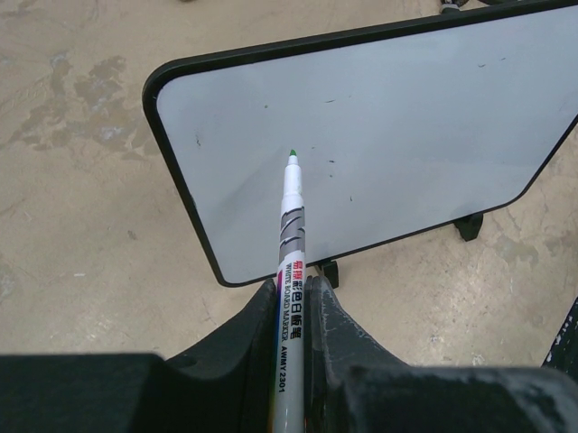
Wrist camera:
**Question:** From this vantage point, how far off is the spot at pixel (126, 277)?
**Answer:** around 34.8 centimetres

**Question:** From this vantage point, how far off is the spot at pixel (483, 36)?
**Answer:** around 19.6 centimetres

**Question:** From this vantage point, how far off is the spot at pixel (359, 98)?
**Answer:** around 20.7 centimetres

